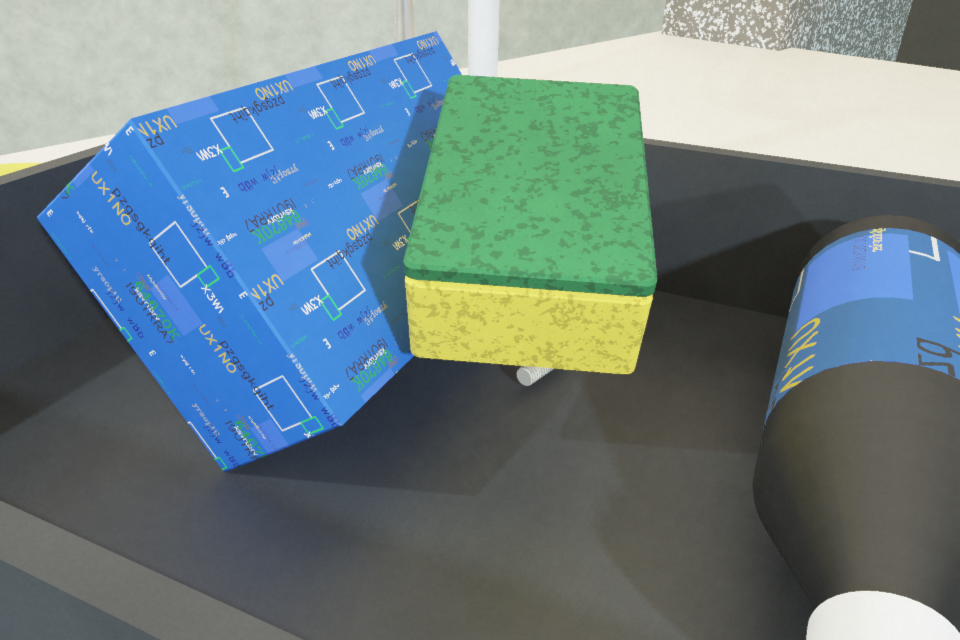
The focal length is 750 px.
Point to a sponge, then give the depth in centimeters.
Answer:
(533, 227), 21.6 centimeters

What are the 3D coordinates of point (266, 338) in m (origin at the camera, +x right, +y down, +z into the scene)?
(-0.060, 0.005, 0.210)

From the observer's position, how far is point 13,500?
23.7 cm

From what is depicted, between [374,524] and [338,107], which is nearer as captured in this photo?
[374,524]

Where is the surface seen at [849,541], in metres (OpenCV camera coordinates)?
(0.082, 0.049, 0.167)

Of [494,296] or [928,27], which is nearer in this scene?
[494,296]

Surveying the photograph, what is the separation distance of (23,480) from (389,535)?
0.407 feet

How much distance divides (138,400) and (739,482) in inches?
8.68

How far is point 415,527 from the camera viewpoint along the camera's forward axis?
0.753ft

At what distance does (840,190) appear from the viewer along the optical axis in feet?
1.033

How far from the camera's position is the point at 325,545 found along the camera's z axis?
0.223m

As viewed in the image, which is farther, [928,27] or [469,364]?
[928,27]

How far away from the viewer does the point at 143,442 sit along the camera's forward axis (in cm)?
26.3

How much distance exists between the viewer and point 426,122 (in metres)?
0.300

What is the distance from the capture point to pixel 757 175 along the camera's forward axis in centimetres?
32.7

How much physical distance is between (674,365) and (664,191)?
0.086 metres

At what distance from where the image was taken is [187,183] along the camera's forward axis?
0.202 m

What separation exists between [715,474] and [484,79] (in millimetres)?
162
